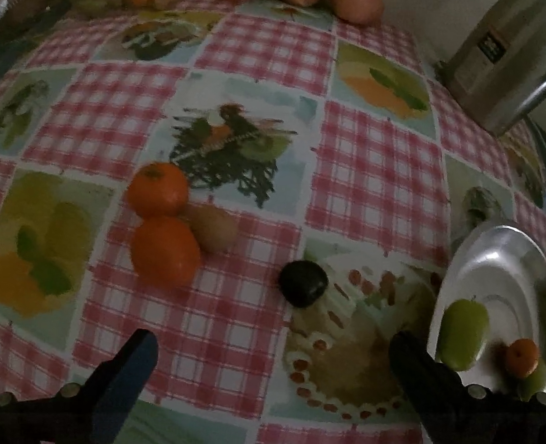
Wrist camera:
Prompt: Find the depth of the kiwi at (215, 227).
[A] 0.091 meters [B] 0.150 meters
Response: B

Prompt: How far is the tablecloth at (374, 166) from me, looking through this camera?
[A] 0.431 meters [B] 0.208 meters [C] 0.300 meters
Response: B

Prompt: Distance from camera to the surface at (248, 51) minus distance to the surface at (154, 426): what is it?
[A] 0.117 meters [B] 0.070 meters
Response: A

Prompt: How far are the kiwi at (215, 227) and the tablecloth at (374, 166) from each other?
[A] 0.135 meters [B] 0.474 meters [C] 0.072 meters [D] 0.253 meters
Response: A

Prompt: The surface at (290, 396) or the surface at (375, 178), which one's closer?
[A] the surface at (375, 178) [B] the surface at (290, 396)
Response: B

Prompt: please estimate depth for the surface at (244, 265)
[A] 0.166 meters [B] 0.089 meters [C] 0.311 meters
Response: A

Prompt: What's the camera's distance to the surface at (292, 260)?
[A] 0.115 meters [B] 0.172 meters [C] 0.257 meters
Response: B

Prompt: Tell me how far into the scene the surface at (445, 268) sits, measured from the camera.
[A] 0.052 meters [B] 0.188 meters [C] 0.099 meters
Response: B

